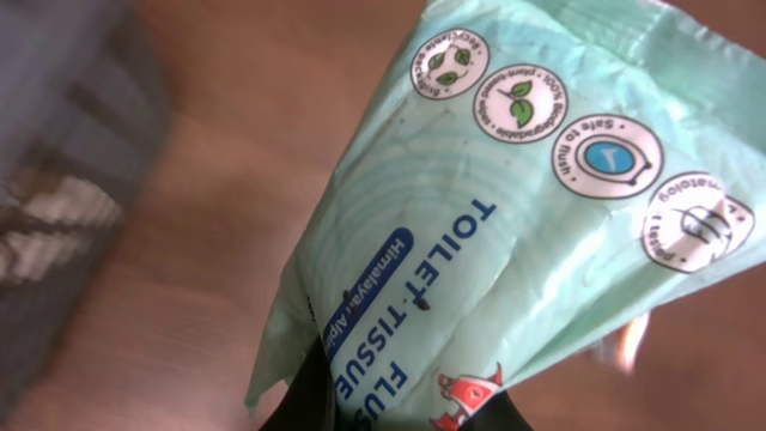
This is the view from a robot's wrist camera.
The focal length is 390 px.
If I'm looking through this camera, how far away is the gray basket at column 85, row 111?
36.6 cm from the camera.
